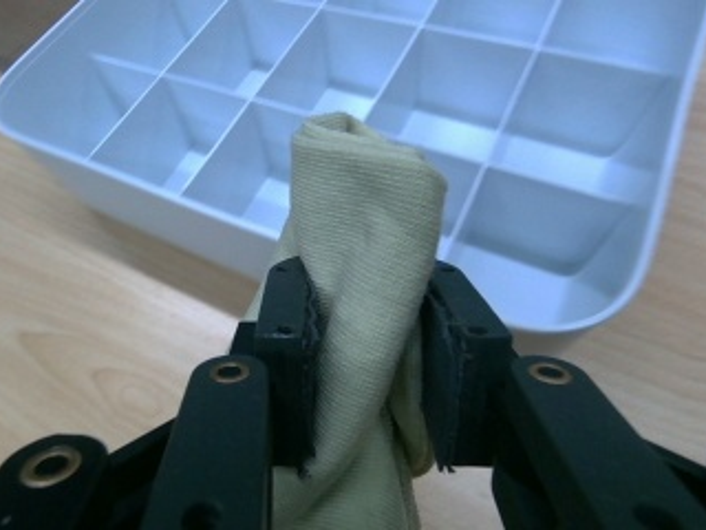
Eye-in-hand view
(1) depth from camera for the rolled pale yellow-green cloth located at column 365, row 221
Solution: It's about 86 millimetres away.
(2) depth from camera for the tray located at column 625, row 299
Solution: It's about 151 millimetres away.
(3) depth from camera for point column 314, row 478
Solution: It's about 81 millimetres away.
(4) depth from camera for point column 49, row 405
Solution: It's about 234 millimetres away.
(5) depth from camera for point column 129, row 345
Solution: It's about 246 millimetres away.
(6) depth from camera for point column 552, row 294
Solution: It's about 238 millimetres away.
